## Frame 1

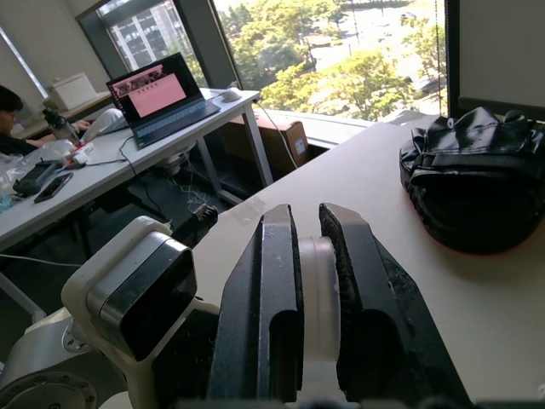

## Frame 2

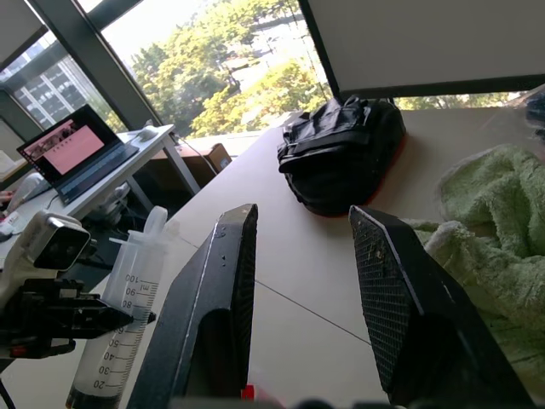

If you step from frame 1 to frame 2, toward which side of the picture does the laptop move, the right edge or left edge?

left edge

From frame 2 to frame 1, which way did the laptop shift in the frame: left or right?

right

